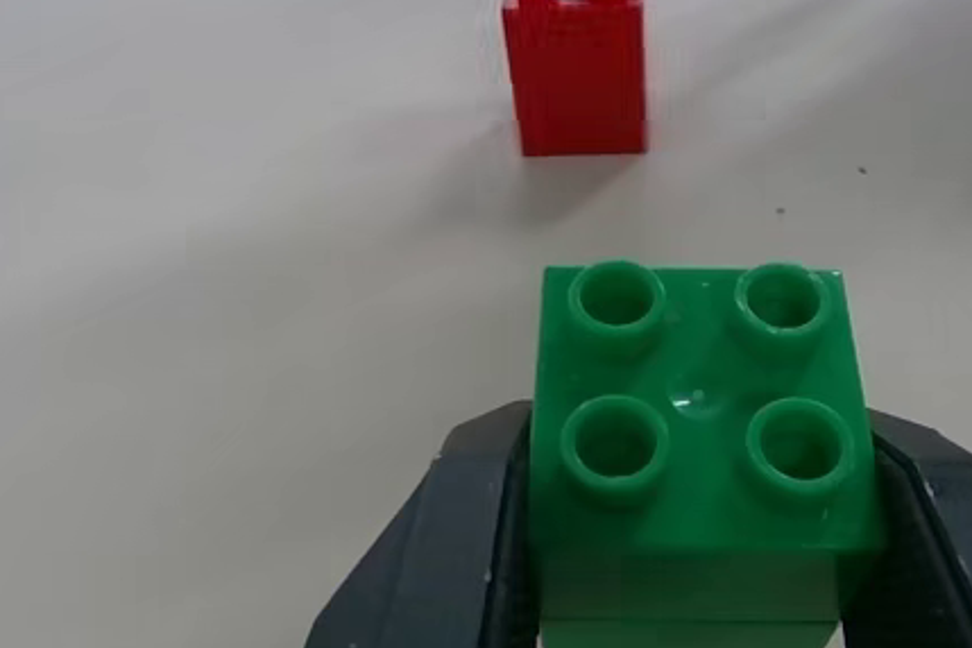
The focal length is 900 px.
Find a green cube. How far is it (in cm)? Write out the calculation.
Pixel: (703, 488)
Endpoints: (532, 463), (874, 468)
Apparent size = √((874 − 532)² + (468 − 463)²) = 342 px
Physical size ≈ 3.1 cm
Depth = focal length × physical size ÷ apparent size = 900 × 3.1 ÷ 342 = 8.2 cm
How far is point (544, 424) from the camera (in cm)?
8.4
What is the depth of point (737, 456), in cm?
8.1
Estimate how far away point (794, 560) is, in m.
0.078
